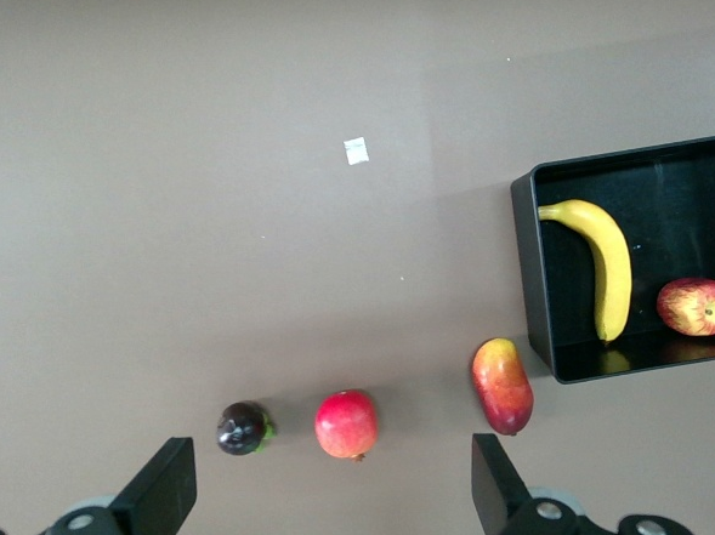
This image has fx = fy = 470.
<question>Distance of the red-yellow mango at (503, 386) relative to the long yellow banana at (603, 263)? No need to be exact.</question>
<answer>Estimated: 7 inches.</answer>
<question>Distance of the dark mangosteen at (243, 430) relative to the glossy black box at (534, 263)? No need to be exact.</question>
<answer>Estimated: 15 inches.</answer>
<question>Distance of the red pomegranate at (347, 423) relative to the point at (667, 30)? No need to be exact.</question>
<answer>Estimated: 24 inches.</answer>
<question>Distance of the point at (703, 346) relative to the small red apple at (696, 307)? No need to be exact.</question>
<answer>Estimated: 2 inches.</answer>
<question>Distance of the point at (516, 518) relative to the point at (247, 402)? No need to be exact.</question>
<answer>Estimated: 22 inches.</answer>
<question>Distance of the point at (534, 266) relative to the point at (154, 383)? No need to be exact.</question>
<answer>Estimated: 20 inches.</answer>
<question>depth of the point at (703, 346)
No need to be exact.</question>
<answer>The camera is 21 inches from the point at (703, 346).</answer>
